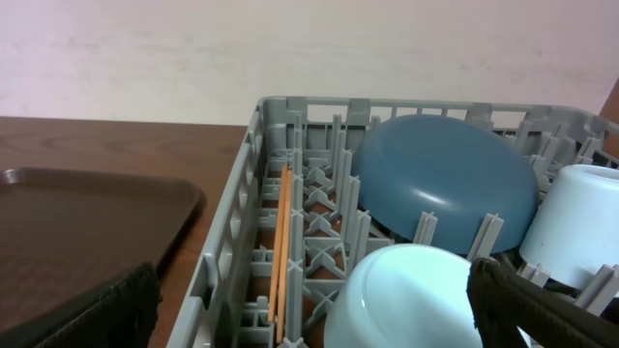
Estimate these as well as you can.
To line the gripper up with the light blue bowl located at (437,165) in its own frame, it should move 0.123 m right and 0.046 m down.
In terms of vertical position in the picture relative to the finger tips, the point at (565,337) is further down.
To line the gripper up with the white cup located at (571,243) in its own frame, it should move 0.202 m right and 0.077 m down.
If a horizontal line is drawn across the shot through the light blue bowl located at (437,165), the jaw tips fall below it.
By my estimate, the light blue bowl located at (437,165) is 0.297 m from the camera.
